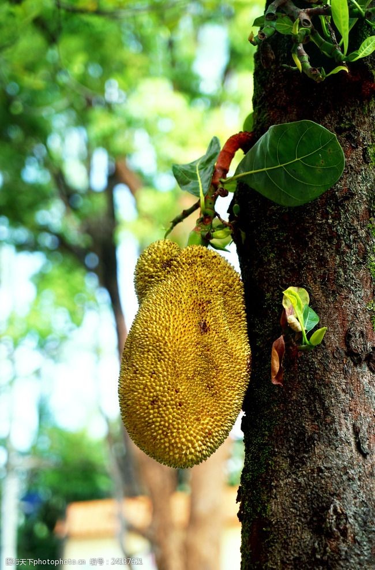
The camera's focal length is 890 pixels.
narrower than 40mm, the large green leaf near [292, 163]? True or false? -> false
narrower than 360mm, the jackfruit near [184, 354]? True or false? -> true
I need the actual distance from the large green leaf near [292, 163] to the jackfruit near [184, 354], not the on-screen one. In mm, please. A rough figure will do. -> 276mm
